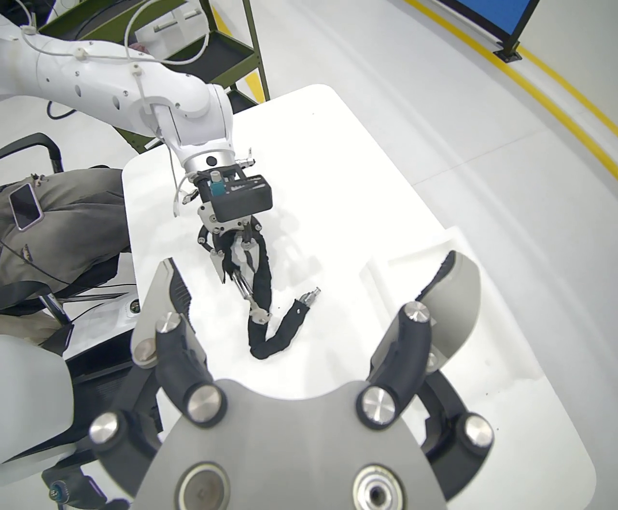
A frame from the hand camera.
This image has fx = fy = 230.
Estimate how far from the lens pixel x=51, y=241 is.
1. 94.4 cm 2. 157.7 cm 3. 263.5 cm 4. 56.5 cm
4
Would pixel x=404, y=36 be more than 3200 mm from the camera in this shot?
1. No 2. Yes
1
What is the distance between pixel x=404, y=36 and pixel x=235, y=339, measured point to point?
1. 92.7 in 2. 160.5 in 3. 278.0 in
1
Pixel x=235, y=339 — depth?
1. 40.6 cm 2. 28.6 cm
1
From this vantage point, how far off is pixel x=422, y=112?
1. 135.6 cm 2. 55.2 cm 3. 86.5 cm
1
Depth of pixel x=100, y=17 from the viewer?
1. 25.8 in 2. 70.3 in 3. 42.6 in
1
